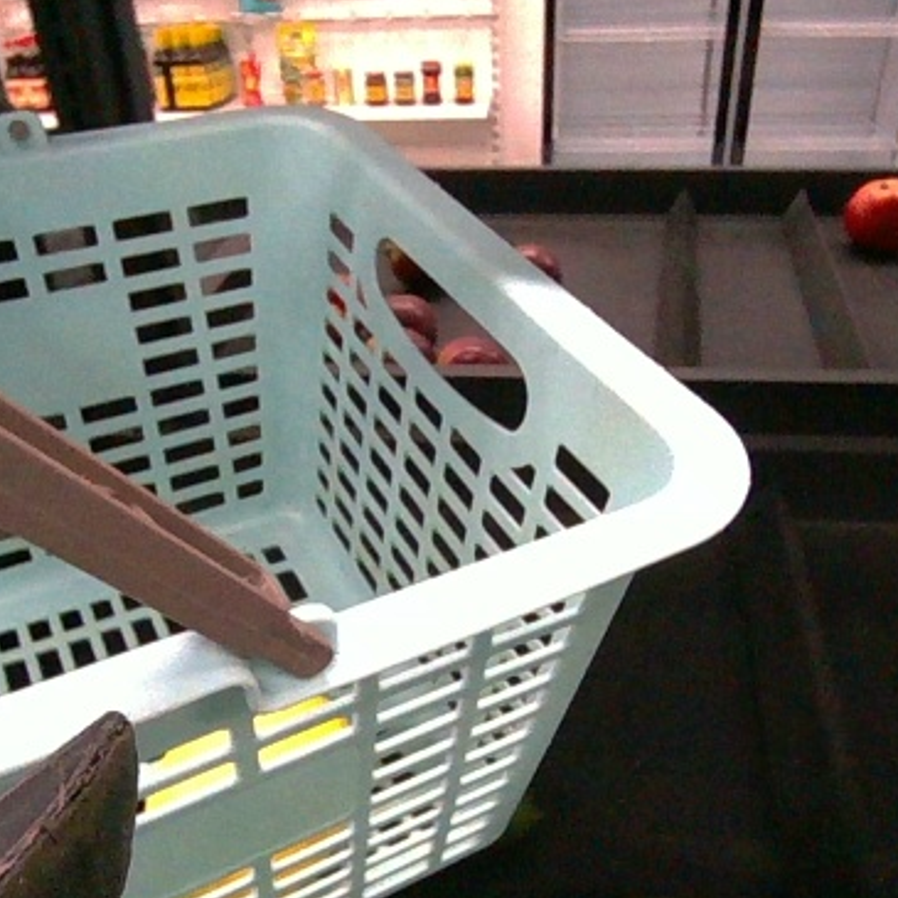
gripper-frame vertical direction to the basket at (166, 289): Down
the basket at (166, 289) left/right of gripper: Left
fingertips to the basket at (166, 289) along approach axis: 33.6 cm
